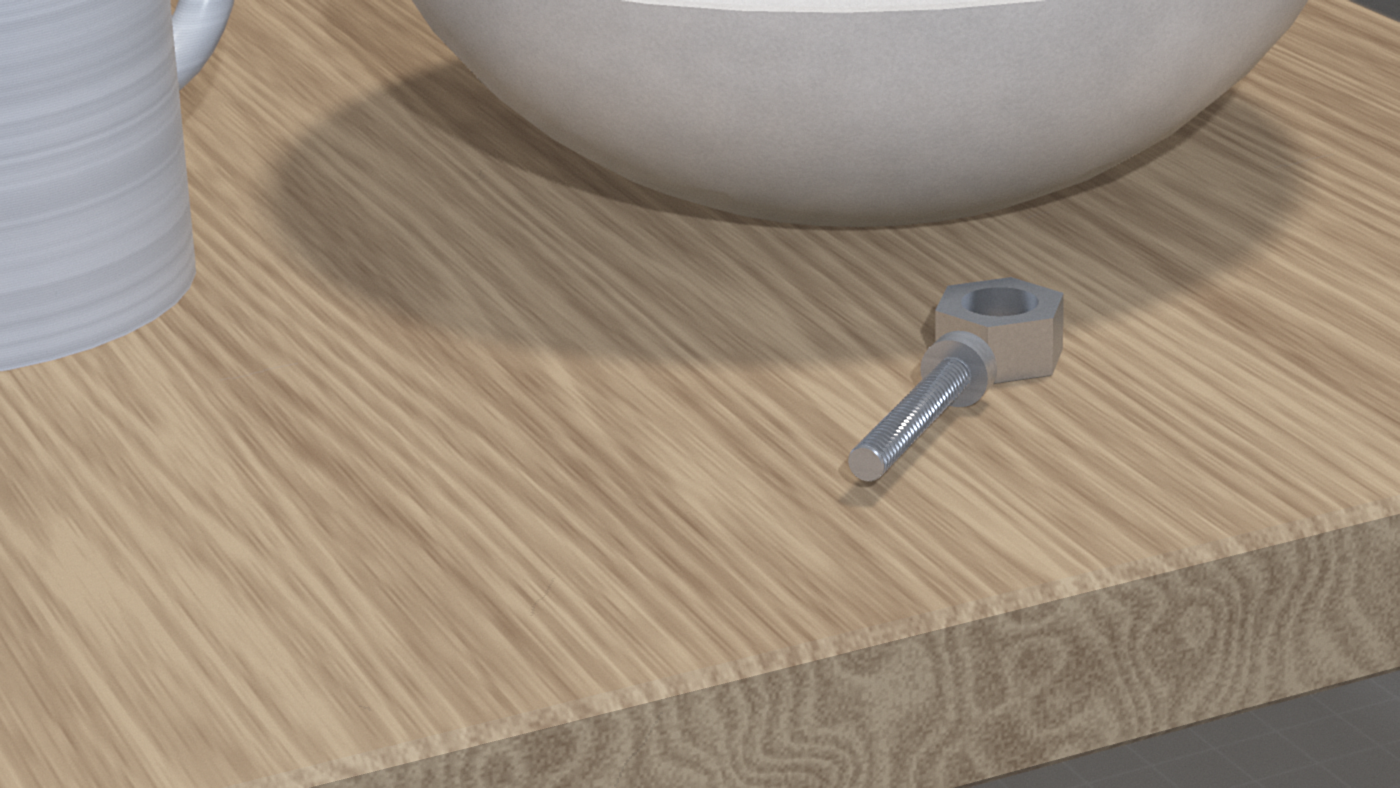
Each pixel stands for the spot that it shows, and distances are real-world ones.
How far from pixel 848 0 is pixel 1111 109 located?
0.448 feet

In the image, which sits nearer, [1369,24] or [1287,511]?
[1287,511]

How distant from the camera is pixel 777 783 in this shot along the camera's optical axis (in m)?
0.48

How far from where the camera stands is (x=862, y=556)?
1.634 ft

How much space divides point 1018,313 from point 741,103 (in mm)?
58

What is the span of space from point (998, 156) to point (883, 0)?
132mm

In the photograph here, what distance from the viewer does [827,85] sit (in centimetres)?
56.4

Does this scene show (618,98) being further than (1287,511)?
Yes

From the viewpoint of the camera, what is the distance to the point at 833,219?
61.2 centimetres

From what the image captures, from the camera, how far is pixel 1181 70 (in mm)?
584

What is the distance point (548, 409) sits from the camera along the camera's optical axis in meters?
0.55

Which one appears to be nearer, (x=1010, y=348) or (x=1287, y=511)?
(x=1287, y=511)

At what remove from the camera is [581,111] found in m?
0.59

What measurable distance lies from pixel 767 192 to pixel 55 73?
124 mm

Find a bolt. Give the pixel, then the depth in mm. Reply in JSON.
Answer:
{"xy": [939, 388], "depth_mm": 534}

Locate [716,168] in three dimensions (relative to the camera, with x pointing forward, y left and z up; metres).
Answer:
(0.591, -0.003, 0.039)

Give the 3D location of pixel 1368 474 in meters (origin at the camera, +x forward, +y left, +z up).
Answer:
(0.518, -0.101, -0.012)

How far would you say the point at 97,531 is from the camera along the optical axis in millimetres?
514
